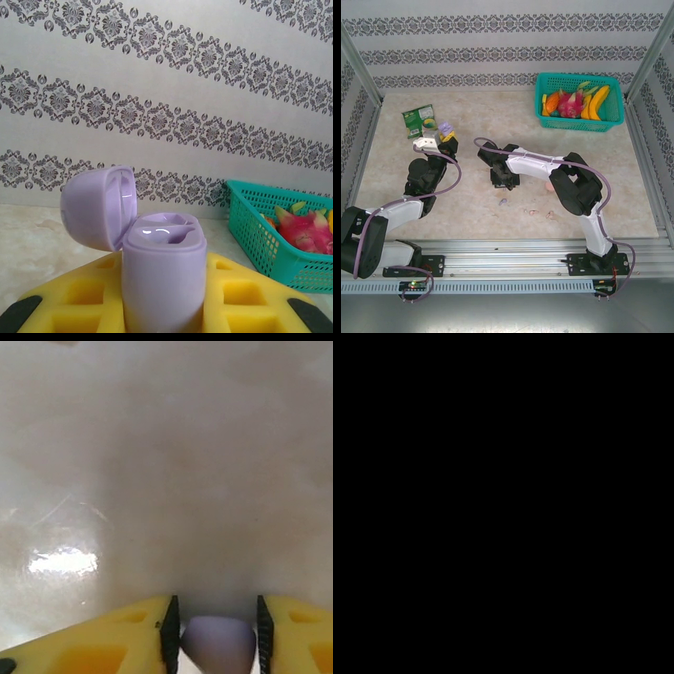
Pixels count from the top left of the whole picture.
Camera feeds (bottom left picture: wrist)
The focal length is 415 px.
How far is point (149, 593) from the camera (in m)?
0.092
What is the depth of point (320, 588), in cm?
9.0
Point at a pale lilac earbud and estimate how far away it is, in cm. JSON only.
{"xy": [218, 650], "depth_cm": 8.7}
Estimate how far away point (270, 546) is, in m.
0.088
